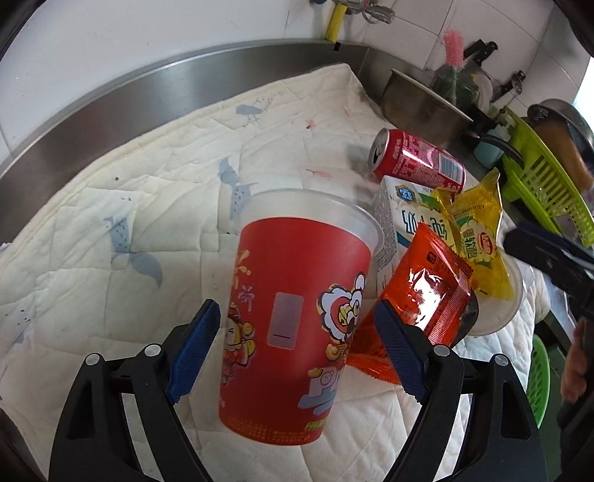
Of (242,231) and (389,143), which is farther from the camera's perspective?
(389,143)

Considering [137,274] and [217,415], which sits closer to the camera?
[217,415]

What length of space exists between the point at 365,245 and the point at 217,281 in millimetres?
106

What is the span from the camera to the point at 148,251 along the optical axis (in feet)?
0.52

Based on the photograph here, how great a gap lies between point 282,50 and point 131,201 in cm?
23.6

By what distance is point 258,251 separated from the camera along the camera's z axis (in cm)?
10.4

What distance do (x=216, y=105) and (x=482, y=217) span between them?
253mm

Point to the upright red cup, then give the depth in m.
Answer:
[295, 314], 0.090 m

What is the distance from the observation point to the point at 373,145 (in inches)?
9.92

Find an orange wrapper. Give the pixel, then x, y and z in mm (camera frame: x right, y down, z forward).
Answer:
[424,299], at (79, 36, 126)

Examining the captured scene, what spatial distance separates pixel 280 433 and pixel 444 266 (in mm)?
135

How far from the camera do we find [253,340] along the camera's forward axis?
89mm

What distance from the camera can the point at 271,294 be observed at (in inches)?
3.71

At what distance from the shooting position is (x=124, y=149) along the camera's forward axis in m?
0.13

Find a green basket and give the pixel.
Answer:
[538,371]

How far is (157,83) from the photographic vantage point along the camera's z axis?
0.12 meters

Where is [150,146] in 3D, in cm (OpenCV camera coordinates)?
(-12.0, -7.7, 15.2)

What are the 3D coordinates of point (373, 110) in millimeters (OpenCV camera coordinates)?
(146, -251, 382)

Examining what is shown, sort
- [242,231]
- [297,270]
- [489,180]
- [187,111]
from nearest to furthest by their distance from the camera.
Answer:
[297,270] < [242,231] < [489,180] < [187,111]

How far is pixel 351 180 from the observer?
9.76 inches
